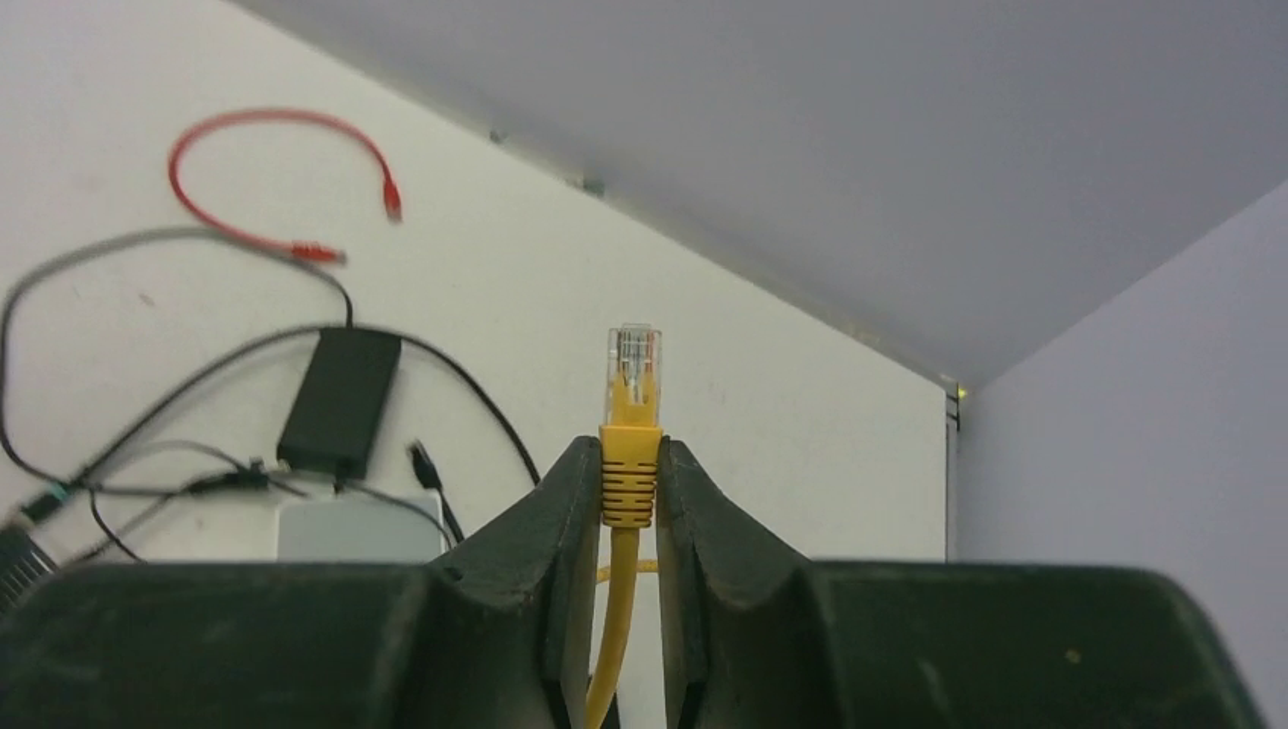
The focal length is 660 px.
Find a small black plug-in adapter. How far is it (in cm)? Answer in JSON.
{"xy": [337, 410], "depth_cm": 45.8}
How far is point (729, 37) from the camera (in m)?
0.60
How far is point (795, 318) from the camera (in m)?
0.75
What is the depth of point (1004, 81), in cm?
55.1
